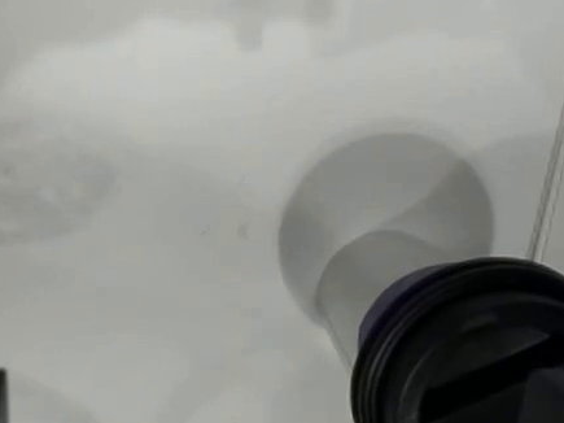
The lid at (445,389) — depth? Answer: 28.8 cm
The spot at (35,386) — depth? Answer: 36.3 cm
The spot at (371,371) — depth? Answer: 28.6 cm
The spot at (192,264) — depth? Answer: 36.7 cm
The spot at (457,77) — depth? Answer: 37.6 cm
